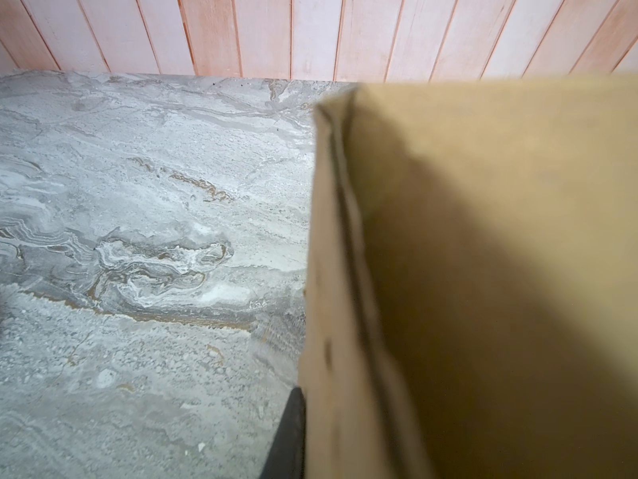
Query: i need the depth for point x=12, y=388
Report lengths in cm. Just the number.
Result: 14.6
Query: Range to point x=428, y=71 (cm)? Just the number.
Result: 41.2
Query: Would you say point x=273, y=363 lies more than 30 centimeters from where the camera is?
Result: No.
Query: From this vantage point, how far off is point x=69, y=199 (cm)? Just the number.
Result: 23.2
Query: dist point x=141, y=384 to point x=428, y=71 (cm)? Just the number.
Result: 48.6
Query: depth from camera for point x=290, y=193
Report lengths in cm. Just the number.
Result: 25.8
